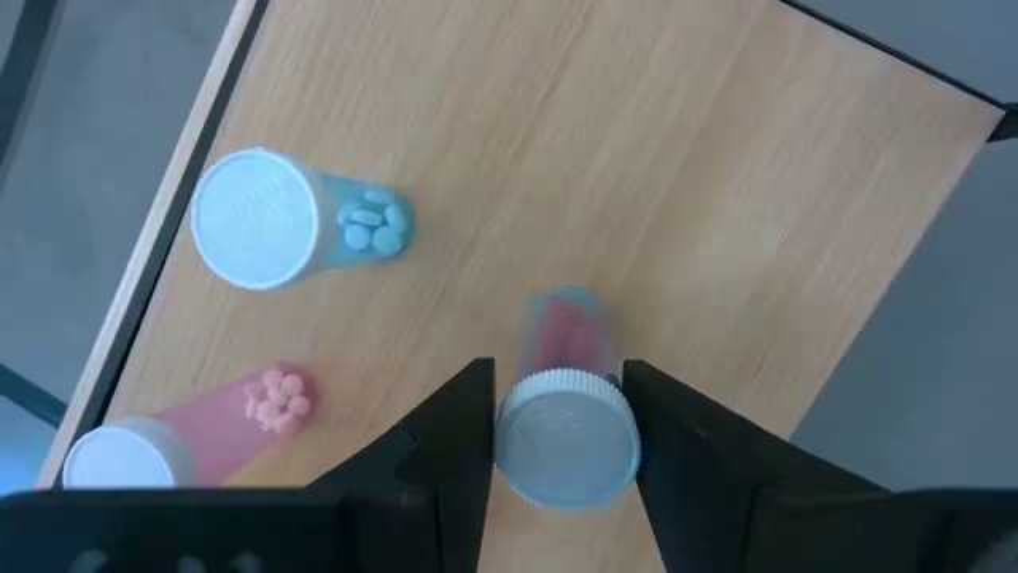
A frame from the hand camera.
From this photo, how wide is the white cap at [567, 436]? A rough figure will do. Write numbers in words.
One inch.
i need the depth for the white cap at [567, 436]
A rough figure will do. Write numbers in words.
Three inches.
